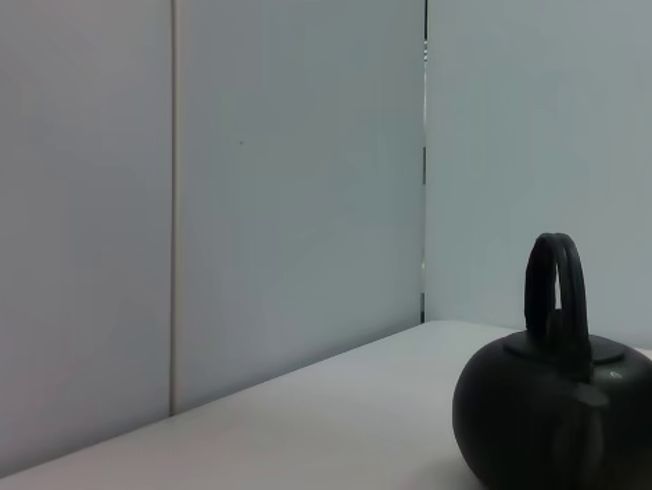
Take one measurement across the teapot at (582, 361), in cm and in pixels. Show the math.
Physical size: about 10.9 cm
Edge pixels: (468, 361), (651, 361)
Apparent size = 651 - 468 = 183 px
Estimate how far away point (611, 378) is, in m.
0.455
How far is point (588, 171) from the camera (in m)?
0.899
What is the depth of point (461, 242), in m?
0.975
